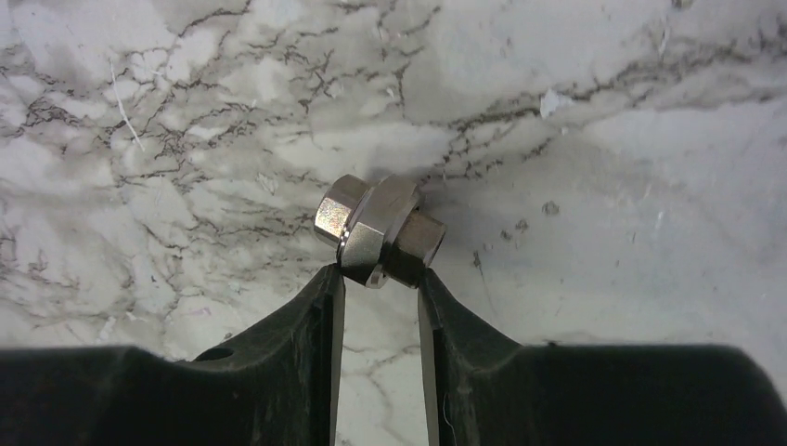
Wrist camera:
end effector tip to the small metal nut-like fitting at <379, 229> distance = 1.1 inches.
